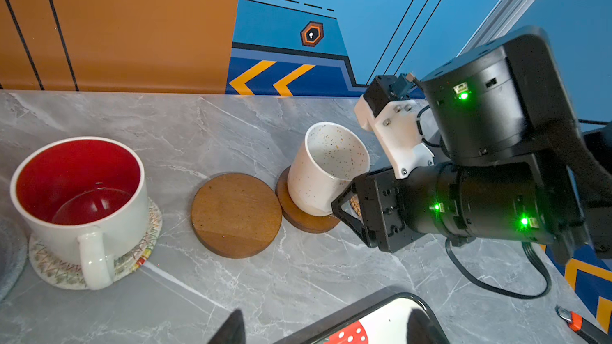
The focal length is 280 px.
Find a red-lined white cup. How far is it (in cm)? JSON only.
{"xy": [79, 184], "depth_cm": 27.1}
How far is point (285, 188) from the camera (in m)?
0.395
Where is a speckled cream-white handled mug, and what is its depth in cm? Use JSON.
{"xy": [333, 158], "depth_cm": 40.2}
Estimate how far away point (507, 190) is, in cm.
17.6
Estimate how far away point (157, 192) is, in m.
0.332
